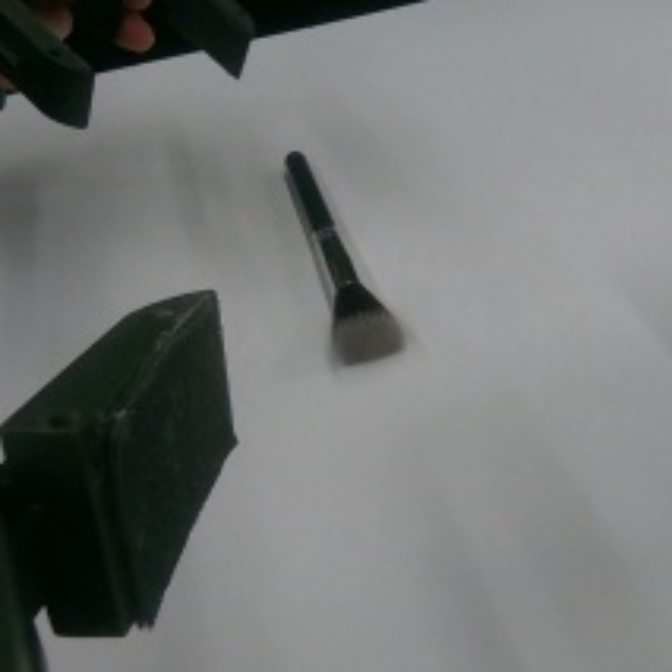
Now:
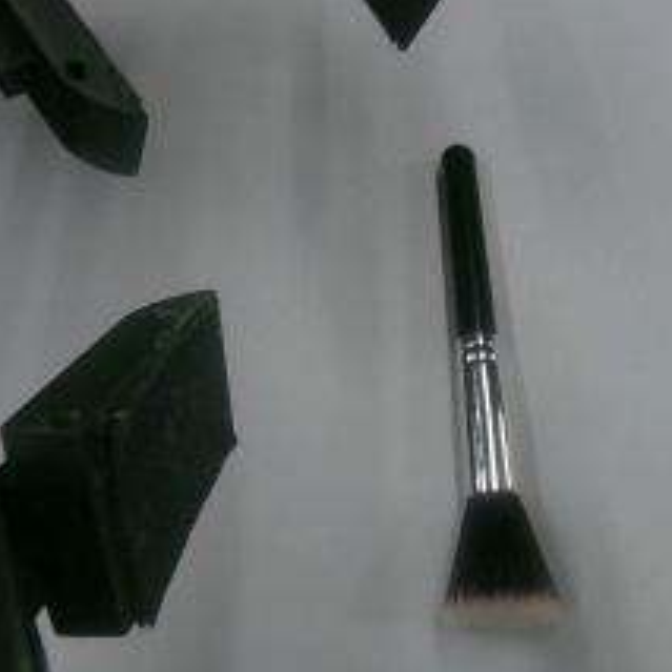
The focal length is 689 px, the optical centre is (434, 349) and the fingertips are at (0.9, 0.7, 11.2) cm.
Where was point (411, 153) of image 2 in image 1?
[262, 171]
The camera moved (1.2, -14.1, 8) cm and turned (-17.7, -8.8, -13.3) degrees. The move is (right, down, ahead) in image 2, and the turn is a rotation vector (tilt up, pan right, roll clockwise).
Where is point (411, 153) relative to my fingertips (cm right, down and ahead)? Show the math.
Match in image 1: (262, 171)
Lens distortion: small
Without the rotation = (262, 171) rotated by (17.7, 8.8, 13.3) degrees = (431, -104)
Shift in y = -104 - 153 = -257 px
Pixels from centre = -104 - 349 = -453 px
Depth = (focal length * move down - pixels from centre * move ahead) / shift = (689 * (-14.1) - (-453) * 8) / (-257) = (-9714.9 - (-3624)) / (-257) = -6090.9 / (-257) = 23.7 cm
Right of the camera = (x - centre x) * depth / focal length = (411 - 434) * 23.7 / 689 = -0.8 cm
Down from the camera = (y - centre y) * depth / focal length = (153 - 349) * 23.7 / 689 = -6.7 cm
Offset = (right, down, depth) - fingertips = (-0.8, -6.7, 23.7) - (0.9, 0.7, 11.2) = (-1.7, -7.4, 12.5) cm
Between the fingers? no
